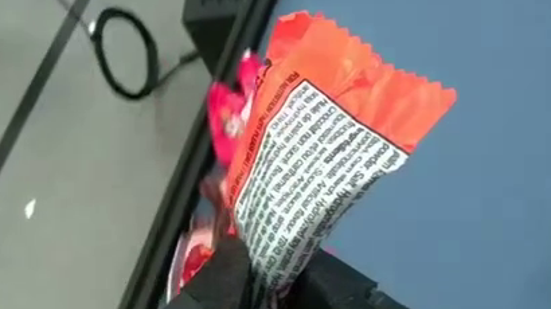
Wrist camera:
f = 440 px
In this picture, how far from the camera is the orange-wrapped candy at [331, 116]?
Its depth is about 77 mm.
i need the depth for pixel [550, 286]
Maybe 265 mm.
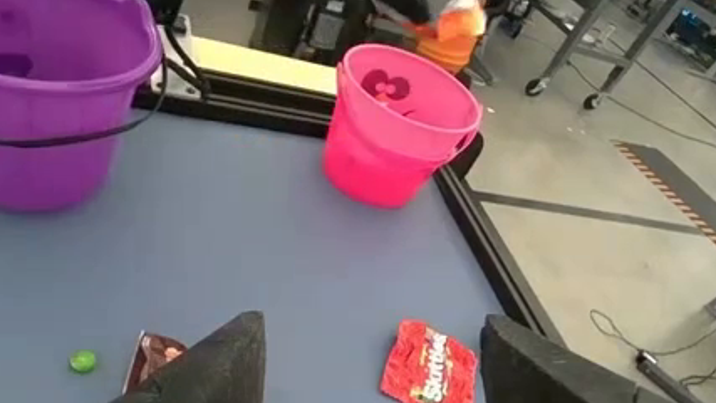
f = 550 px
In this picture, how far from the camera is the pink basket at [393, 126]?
Its depth is about 492 mm.
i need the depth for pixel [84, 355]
Maybe 320 mm.
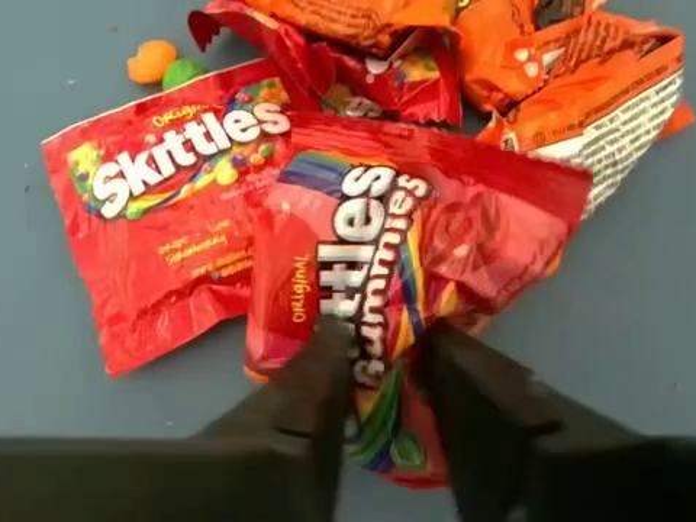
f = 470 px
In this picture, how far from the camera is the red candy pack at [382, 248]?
Its depth is about 97 mm.
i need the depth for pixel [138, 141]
Maybe 129 mm.
